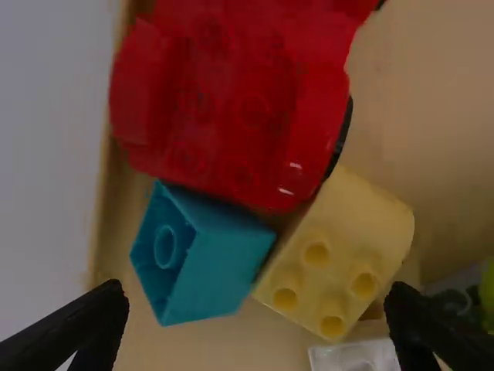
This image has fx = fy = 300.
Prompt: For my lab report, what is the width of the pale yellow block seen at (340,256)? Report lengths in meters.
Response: Around 0.034 m

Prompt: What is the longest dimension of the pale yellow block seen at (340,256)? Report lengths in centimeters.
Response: Around 5.1 cm

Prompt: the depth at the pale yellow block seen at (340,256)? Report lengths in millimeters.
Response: Around 90 mm

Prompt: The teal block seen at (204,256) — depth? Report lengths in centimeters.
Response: Around 8.4 cm

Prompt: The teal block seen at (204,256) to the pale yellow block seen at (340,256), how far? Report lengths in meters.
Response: Around 0.040 m

